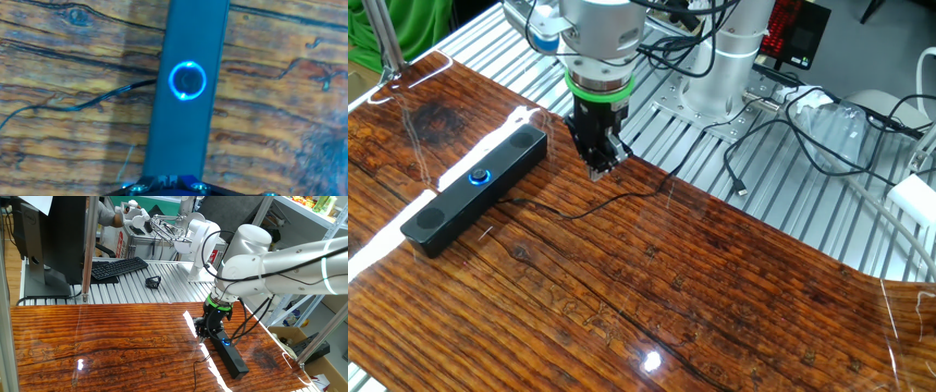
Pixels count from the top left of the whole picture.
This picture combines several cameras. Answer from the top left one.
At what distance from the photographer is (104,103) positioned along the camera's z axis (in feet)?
1.31

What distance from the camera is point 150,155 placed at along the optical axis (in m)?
0.34

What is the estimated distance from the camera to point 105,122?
0.40 m

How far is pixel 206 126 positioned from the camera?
345 mm

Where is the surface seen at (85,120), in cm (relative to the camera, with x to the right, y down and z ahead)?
(-10.1, 2.5, 39.9)

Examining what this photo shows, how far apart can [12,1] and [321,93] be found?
1.207 ft

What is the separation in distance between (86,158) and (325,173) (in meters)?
0.27

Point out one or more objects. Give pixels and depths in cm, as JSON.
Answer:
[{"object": "speaker", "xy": [190, 32], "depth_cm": 34.6}, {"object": "knob", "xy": [188, 80], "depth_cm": 34.4}]

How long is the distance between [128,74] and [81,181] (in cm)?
13.1

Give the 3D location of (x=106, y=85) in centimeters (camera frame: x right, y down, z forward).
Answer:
(-7.8, -1.5, 40.1)

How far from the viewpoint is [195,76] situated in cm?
34.5

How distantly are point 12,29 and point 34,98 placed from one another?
83mm

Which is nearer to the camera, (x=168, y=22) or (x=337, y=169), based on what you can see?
(x=168, y=22)

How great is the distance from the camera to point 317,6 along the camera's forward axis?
1.330 feet

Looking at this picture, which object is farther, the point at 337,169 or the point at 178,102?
the point at 337,169

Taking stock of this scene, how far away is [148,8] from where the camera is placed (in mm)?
403

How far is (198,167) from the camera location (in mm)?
343
